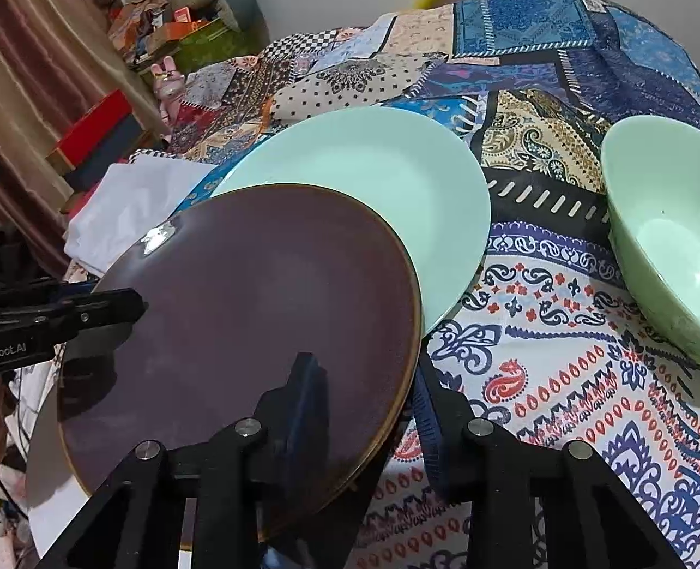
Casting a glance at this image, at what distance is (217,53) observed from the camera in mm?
1135

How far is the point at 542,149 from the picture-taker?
15.7cm

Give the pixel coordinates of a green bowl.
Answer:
(697, 248)

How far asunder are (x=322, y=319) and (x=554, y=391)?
0.10m

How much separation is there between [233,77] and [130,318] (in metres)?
0.84

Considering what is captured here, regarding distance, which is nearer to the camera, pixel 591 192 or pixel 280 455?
pixel 280 455

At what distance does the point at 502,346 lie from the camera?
117 mm

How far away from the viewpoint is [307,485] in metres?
0.10

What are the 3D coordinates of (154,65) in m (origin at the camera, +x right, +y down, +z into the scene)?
(-0.582, -0.642, 0.712)

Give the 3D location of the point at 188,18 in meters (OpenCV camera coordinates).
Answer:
(-0.729, -1.177, 1.021)

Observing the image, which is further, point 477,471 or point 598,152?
point 598,152

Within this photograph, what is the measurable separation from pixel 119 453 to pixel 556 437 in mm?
188

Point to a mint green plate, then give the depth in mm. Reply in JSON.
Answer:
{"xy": [384, 178], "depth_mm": 197}

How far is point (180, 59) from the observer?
3.396 feet

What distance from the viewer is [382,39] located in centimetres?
52.8

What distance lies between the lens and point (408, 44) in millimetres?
501

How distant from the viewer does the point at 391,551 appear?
9.0 cm

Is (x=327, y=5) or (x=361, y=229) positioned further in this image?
(x=327, y=5)

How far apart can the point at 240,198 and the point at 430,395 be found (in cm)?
15.3
